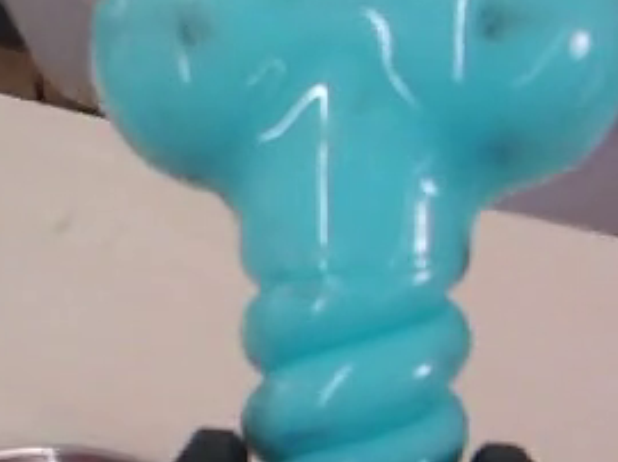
Q: In this image, which is closer: the spot at 131,289 or the spot at 431,78?
A: spot at 431,78
Q: Tell me how far into the scene the spot at 500,186 sits, measured from the camera. I need it in mm. Number only.
A: 121
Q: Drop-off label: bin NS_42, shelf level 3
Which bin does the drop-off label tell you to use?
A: Bin NS_42
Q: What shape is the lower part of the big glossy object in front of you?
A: It is a thick stem with rounded ridges that twist around it like a spiral.
Q: Tell me how far into the scene the turquoise bone at 355,193 sits, measured from the camera. I need it in mm. Number only.
A: 114
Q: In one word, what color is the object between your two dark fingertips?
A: Turquoise
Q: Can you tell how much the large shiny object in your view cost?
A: No, I can't tell its price from the photo.
